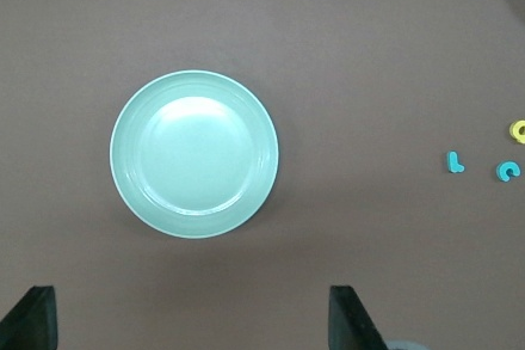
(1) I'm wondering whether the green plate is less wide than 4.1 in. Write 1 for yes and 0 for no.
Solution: 0
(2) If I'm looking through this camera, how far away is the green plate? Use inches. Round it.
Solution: approx. 22 in
